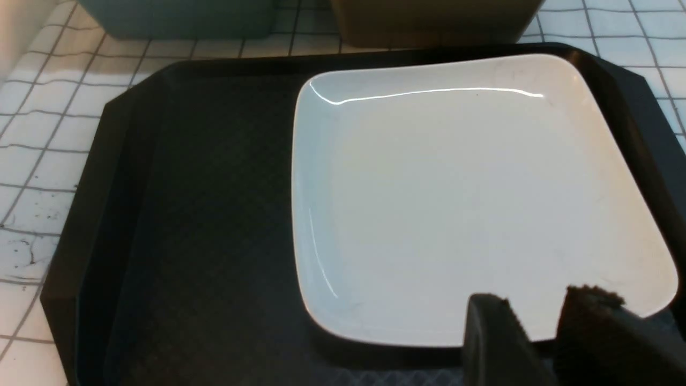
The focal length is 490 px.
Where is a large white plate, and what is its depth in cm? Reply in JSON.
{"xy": [456, 198], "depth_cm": 37.5}
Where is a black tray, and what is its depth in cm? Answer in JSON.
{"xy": [188, 225], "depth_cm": 36.9}
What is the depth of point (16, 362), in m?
0.317
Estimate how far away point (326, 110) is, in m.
0.423
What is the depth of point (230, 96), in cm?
44.6
